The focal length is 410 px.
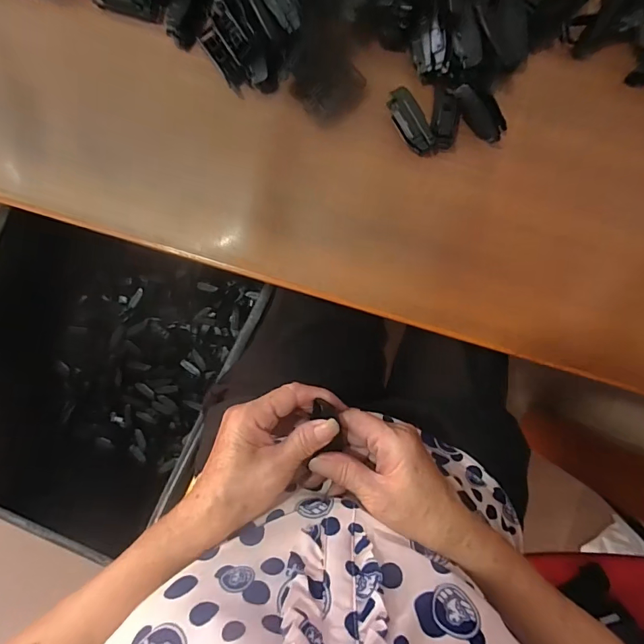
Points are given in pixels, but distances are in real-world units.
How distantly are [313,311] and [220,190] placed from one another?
7.34 inches

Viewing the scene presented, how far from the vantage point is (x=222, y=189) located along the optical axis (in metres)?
0.33

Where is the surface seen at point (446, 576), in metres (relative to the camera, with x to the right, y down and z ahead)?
(0.078, 0.160, 0.260)

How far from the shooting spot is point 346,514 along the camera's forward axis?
0.29 m

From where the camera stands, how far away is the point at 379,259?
0.33 metres

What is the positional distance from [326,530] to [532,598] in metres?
0.15

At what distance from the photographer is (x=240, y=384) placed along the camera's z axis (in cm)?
47.8

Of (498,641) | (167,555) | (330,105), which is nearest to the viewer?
(498,641)

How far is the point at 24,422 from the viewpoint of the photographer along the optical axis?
874mm

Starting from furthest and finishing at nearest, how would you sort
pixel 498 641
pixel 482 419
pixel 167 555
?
pixel 482 419
pixel 167 555
pixel 498 641

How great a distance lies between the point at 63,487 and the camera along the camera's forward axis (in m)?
0.92

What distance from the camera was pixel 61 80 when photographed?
33.2 centimetres

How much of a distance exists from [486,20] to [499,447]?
396mm

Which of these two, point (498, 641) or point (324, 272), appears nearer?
point (498, 641)

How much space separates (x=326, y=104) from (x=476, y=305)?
19.3 cm

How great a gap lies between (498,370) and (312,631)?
336mm

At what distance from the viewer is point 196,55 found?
0.32m

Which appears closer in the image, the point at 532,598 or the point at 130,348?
the point at 532,598

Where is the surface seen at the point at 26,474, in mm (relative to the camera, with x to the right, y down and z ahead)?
(-626, 323, 879)

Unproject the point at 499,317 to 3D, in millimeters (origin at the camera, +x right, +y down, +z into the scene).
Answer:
(139, -3, 325)

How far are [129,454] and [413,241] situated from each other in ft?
2.81

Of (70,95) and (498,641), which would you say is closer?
(498,641)

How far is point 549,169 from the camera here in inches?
12.71
